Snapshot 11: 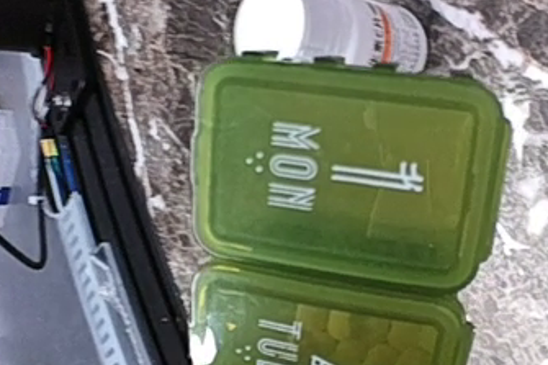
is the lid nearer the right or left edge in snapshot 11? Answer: Right
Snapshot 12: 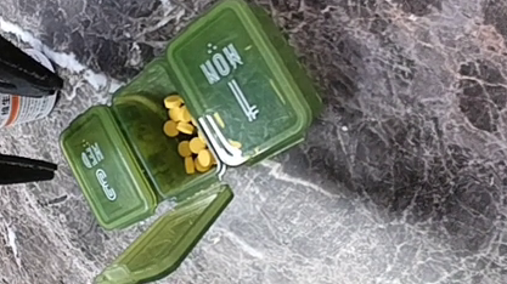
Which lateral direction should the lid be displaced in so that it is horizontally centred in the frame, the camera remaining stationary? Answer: Right
